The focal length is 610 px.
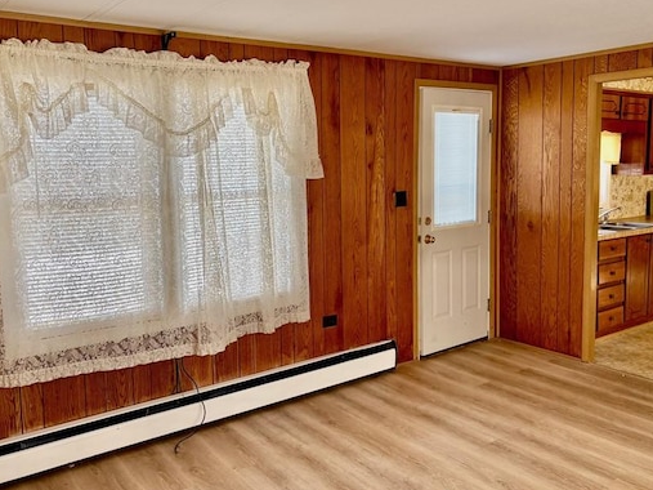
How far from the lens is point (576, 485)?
294cm

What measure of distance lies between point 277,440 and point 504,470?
1217 millimetres

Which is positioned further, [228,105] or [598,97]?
[598,97]

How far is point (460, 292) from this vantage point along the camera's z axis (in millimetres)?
4899

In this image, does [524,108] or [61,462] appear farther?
[524,108]

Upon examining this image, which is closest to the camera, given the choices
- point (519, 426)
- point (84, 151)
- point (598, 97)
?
point (84, 151)

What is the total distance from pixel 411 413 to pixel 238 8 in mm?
2526

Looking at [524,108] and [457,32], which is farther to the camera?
[524,108]

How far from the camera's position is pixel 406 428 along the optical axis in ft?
11.7

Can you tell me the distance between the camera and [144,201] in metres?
3.19

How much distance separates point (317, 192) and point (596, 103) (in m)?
2.14

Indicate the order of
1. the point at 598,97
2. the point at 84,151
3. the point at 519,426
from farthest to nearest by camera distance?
the point at 598,97 > the point at 519,426 > the point at 84,151

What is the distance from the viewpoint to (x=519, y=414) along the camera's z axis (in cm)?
373

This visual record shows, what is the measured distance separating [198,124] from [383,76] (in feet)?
4.94

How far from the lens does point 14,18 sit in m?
2.81

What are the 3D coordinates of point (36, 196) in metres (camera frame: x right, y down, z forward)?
(-1.38, -0.23, 2.88)

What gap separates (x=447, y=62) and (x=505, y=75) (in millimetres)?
640

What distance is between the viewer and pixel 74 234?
299cm

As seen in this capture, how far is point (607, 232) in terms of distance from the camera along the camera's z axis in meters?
4.98

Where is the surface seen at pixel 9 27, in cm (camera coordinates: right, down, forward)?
(-149, -102, 281)

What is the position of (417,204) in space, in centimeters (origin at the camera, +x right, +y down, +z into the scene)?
(68, -30, 451)

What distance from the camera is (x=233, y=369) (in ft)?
12.3

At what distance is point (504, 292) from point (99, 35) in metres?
3.67
